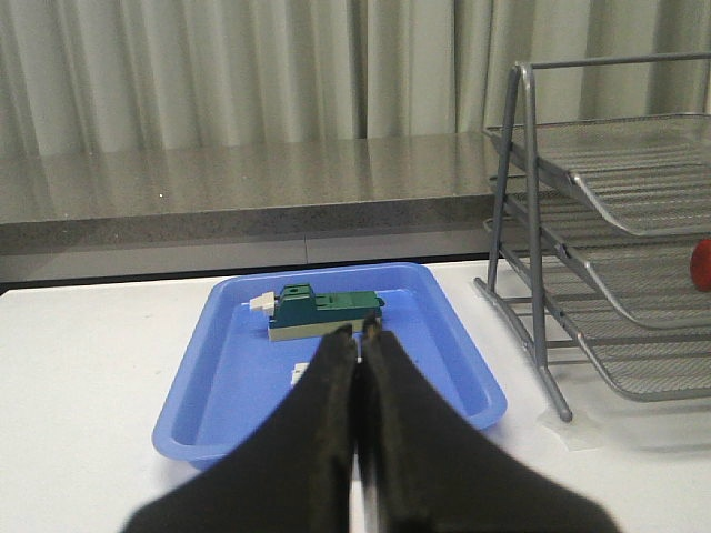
What's the depth of the blue tray near (222, 376) in this frame? Answer: I'd estimate 50.9 centimeters.
What's the depth of the green block near (322, 311) in this frame? Answer: I'd estimate 56.6 centimeters.
What's the depth of the spot at pixel (18, 340) in this frame? Answer: I'd estimate 61.6 centimeters.
What's the depth of the spot at pixel (97, 456) in this frame? Answer: I'd estimate 42.4 centimeters.
What's the depth of the spot at pixel (68, 49) in this frame? Answer: I'd estimate 128.1 centimeters.
